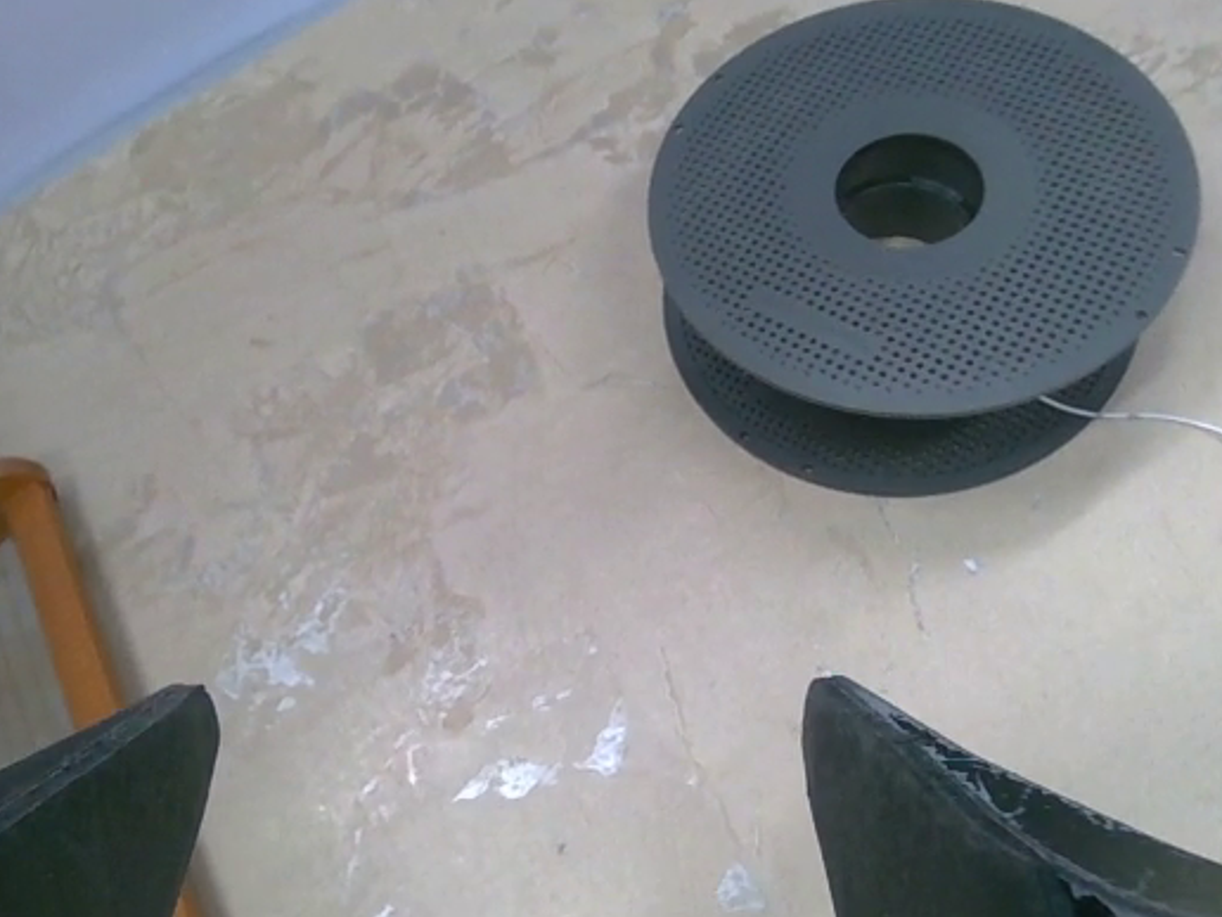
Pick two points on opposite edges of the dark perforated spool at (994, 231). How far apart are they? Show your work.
True span: about 19.1 cm
Opposite edges: (665, 290), (1197, 195)
Span in pixels = sqrt((1197 - 665)^2 + (290 - 195)^2) = 540 px
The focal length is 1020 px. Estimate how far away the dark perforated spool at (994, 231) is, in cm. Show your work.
Depth = focal length * true span / span in pixels = 1020 * 19.1 / 540 = 36.1 cm
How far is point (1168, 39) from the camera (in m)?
0.466
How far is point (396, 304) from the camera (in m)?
0.496
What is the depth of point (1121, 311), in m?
0.345
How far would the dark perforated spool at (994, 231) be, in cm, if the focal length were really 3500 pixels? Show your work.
Depth = focal length * true span / span in pixels = 3500 * 19.1 / 540 = 123.8 cm
